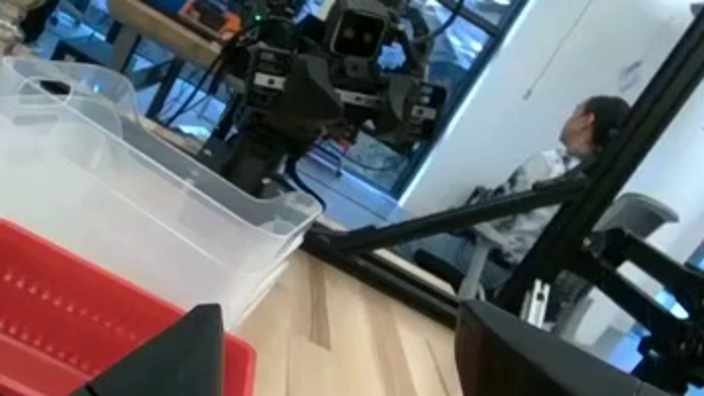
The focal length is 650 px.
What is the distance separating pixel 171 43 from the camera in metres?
2.009

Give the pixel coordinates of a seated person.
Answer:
(566, 163)

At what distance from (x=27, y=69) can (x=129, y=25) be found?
70.39 inches

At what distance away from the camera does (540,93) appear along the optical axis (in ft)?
15.457

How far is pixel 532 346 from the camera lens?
0.289 ft

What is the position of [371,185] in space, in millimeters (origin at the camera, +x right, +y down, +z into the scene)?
(114, -80, 4527)

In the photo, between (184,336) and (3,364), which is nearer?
(184,336)

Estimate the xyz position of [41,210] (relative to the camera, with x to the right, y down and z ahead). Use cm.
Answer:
(-17.5, 0.7, 34.9)

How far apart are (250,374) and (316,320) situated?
0.288 meters

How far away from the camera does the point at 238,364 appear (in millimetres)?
331

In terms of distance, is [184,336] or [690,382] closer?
[184,336]

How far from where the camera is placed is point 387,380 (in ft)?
1.903

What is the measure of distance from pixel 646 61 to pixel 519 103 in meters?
0.857

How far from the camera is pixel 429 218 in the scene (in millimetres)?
788

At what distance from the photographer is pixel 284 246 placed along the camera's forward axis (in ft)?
1.284

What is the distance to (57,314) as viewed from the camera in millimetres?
323

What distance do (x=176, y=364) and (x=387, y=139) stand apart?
0.507 meters

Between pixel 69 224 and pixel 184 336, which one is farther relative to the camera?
pixel 69 224
